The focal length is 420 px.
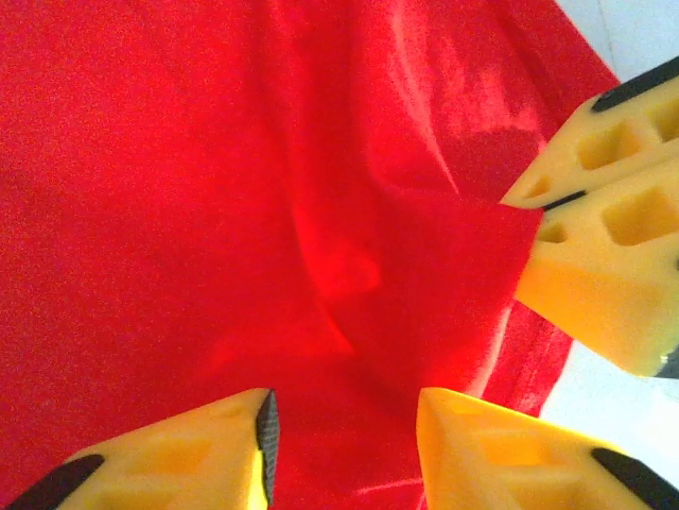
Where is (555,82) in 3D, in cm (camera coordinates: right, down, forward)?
(11.0, -8.8, 21.1)

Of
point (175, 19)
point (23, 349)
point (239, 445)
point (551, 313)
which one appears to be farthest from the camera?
point (175, 19)

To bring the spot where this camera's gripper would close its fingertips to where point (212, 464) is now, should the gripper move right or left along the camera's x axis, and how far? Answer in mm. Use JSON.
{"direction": "left", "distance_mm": 21}

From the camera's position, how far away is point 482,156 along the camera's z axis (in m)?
0.19

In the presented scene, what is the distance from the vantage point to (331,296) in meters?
0.15

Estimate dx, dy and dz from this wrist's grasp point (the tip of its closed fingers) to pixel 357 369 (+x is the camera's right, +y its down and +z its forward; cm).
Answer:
(0.5, 0.7, 5.9)

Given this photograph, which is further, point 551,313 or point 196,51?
point 196,51

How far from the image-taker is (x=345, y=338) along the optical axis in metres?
0.15

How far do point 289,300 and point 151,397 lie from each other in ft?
0.17

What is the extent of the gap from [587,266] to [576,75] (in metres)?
0.18

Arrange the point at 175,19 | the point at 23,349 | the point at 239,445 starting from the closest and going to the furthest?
the point at 239,445
the point at 23,349
the point at 175,19

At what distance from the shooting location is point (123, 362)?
126 millimetres

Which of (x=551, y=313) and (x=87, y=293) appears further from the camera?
(x=87, y=293)

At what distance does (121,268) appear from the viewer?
12.9cm

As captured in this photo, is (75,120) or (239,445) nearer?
(239,445)

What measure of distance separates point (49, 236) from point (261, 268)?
0.210ft

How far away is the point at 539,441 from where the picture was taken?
69mm

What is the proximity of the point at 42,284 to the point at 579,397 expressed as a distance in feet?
0.72

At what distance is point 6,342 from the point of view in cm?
11.6

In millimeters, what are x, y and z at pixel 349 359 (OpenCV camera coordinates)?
(3, 39, 153)

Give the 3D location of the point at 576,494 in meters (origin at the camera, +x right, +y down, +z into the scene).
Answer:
(0.034, 0.034, 0.059)

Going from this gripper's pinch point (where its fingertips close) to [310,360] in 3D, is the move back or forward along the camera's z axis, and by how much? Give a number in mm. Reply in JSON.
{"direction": "forward", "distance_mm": 55}

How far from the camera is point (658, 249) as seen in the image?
0.233ft

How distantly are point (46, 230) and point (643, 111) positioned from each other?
0.516ft

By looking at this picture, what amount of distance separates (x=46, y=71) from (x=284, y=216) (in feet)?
0.28

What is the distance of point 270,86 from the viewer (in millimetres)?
152

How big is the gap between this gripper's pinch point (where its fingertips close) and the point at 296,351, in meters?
0.06
